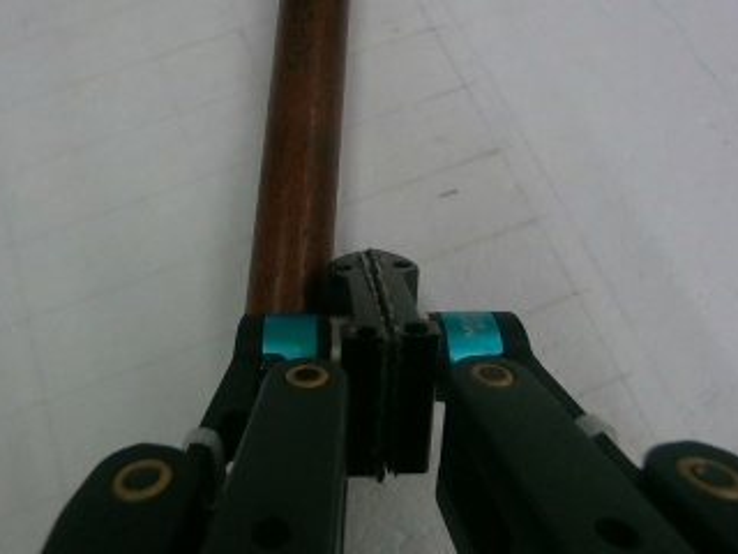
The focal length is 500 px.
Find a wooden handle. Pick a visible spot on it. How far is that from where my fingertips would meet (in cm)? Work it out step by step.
Where the fingertips would meet: pixel (354, 305), depth ≈ 11.2 cm
Wooden handle: pixel (300, 158), depth ≈ 9.1 cm
Ahead = object depth - fingertip depth = 9.1 - 11.2 = -2.1 cm
Right of the fingertips ≈ -1.1 cm
Down from the fingertips ≈ -2.8 cm
Total distance = √(ahead² + right² + down²) = √((-2.1)² + (-1.1)² + (-2.8)²) = 3.7 cm
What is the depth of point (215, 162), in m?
0.124
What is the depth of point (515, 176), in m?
0.120
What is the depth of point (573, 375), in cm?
10.7
